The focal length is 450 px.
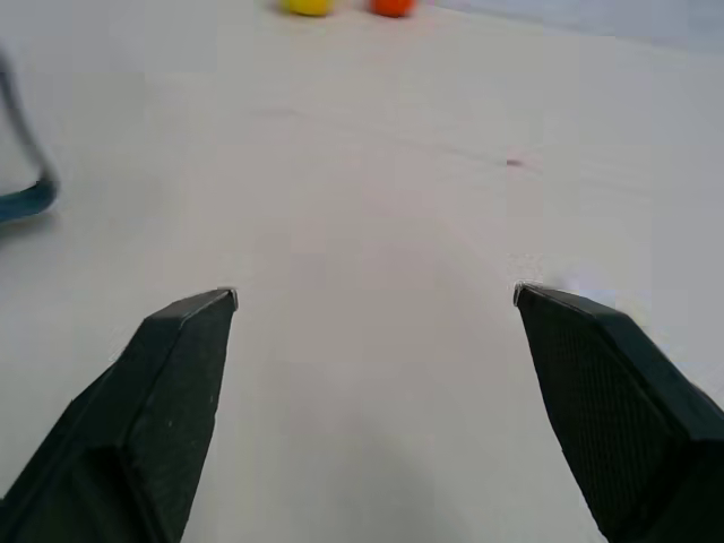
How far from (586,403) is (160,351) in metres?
0.068

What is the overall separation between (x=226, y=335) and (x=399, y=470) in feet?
0.199

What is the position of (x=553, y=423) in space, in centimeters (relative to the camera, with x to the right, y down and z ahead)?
(3.8, 2.9, 8.5)

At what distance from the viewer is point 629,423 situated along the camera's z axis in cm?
6.3

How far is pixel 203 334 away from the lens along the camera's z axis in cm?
8.0

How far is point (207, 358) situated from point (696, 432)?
0.246ft

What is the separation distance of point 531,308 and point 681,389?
37mm

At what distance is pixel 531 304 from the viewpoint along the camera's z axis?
0.096 m

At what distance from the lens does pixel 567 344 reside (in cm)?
8.0

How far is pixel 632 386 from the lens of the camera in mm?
62

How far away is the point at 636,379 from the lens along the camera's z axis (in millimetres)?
62

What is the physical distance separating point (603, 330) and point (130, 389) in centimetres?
7.1

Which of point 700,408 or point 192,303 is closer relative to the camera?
point 700,408

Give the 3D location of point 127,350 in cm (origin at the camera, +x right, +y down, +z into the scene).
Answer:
(-3.4, 1.2, 6.6)

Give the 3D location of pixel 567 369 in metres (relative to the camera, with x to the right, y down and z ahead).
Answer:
(0.038, 0.018, 0.080)

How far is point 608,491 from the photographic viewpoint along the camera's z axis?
0.068 meters

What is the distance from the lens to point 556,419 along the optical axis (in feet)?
0.275

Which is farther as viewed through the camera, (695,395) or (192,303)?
(192,303)

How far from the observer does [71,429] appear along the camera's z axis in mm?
57
